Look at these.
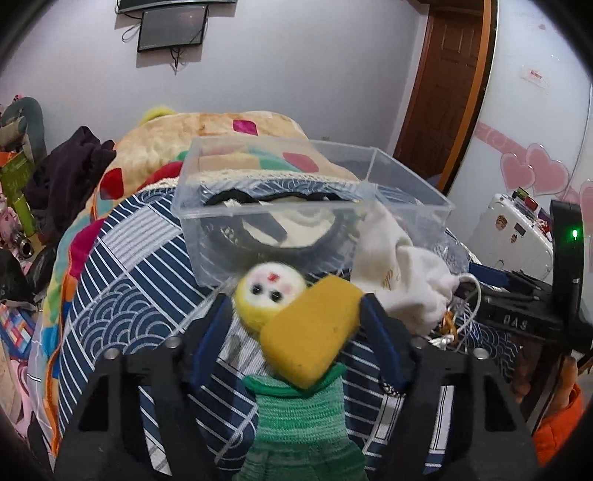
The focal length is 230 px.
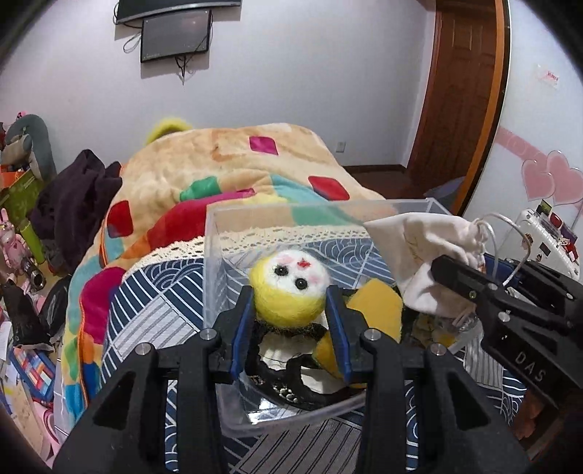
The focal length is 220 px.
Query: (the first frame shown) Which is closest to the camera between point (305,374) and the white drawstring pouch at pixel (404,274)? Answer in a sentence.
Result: Of point (305,374) and the white drawstring pouch at pixel (404,274), the camera is closer to point (305,374).
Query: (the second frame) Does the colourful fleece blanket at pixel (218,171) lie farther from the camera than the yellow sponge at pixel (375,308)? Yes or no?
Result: yes
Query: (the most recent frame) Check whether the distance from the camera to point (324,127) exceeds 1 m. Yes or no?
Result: yes
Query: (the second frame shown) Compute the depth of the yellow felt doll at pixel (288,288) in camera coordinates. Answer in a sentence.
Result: Relative to the camera, the yellow felt doll at pixel (288,288) sits at a depth of 0.111 m.
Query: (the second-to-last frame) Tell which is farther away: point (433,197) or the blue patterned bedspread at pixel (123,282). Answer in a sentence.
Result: Depth comparison of point (433,197) and the blue patterned bedspread at pixel (123,282): the farther is point (433,197).
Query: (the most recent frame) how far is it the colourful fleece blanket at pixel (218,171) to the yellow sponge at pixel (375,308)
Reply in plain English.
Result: Straight-line distance, the colourful fleece blanket at pixel (218,171) to the yellow sponge at pixel (375,308): 0.476 m.
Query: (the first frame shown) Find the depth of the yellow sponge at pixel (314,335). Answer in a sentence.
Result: From the lens, the yellow sponge at pixel (314,335) is about 0.106 m away.
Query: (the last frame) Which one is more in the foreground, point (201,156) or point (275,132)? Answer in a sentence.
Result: Checking point (201,156) against point (275,132), the one with less depth is point (201,156).
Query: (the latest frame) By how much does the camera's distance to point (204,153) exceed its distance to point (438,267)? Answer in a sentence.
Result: Along the depth axis, point (204,153) lies beyond point (438,267) by 0.433 m.
